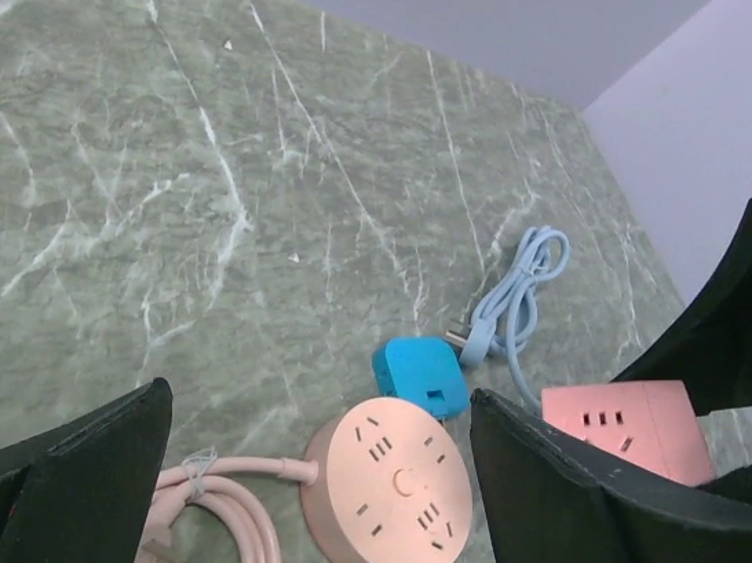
Q: would 7.8 cm of forward travel leave the gripper short of the round pink socket hub @ x=389, y=503
A: no
Q: Is the round pink socket hub @ x=389, y=503 left or right of the robot hand?
A: right
